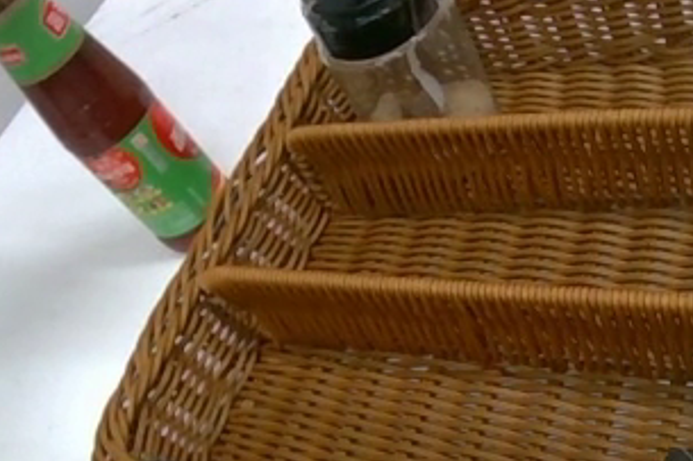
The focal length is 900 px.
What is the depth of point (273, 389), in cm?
41.0
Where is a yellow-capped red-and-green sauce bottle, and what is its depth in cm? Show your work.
Pixel: (112, 126)
Opposite edges: (48, 123), (114, 58)
Apparent span = √((114 - 48)² + (123 - 58)²) = 93 px
Physical span ≈ 4.6 cm
Depth = focal length · physical span / apparent span = 900 · 4.6 / 93 = 44.5 cm
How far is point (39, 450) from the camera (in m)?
0.473
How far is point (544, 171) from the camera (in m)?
0.384
